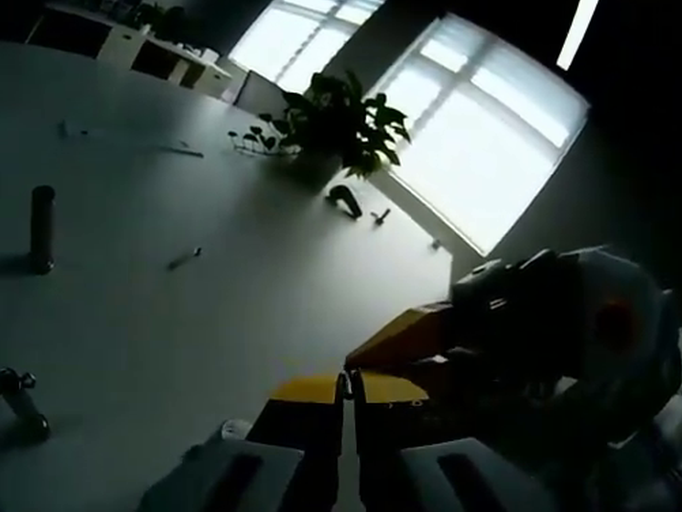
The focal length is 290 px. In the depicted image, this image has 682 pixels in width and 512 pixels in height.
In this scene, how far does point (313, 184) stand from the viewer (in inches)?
34.17

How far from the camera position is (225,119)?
0.828 m

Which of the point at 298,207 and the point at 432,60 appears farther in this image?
the point at 432,60

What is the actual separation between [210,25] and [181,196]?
208.19 inches

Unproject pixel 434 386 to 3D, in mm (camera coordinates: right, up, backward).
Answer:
(46, -64, -127)

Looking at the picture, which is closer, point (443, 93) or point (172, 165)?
point (172, 165)

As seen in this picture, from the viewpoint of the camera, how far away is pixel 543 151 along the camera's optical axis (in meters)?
1.905

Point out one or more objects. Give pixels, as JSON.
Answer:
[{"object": "cross-piece", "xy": [2, 384]}]

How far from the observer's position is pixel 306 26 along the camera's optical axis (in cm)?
276.3

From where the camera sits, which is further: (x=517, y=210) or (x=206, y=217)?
(x=517, y=210)

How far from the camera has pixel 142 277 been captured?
0.695 ft

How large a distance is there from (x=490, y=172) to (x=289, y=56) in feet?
8.822

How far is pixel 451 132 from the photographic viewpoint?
7.297 ft

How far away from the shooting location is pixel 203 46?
8.576 ft

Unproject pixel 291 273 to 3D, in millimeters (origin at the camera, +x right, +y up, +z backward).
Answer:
(-67, -23, -392)

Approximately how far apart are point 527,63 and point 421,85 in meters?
1.101

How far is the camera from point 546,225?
194.2cm

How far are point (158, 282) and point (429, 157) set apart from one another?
8.094 ft
